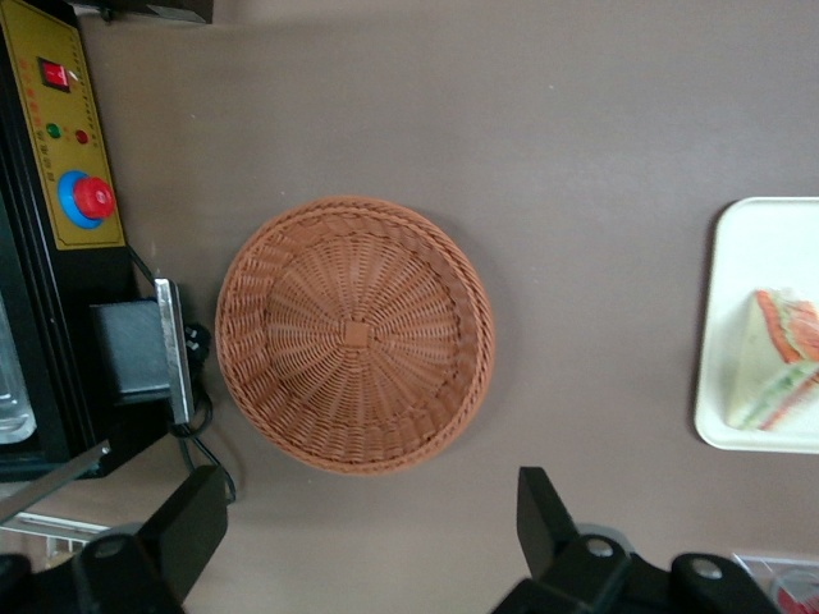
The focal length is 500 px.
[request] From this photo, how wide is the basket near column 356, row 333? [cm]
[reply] ~28.8 centimetres.
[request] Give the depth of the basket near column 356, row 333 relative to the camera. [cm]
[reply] ~54.7 centimetres.
